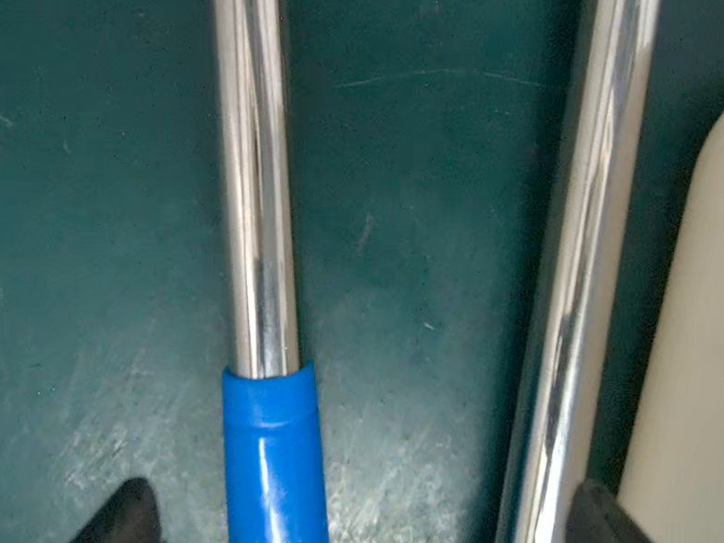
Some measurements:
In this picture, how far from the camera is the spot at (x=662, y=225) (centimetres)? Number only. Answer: 19.7
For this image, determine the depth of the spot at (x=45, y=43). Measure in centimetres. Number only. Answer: 16.8
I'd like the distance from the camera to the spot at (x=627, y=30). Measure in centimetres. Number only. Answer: 16.3
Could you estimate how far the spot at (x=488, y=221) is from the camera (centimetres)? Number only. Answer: 18.9
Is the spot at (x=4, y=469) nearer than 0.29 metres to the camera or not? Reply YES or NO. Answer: YES
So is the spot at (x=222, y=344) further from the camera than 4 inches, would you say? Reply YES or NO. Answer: YES
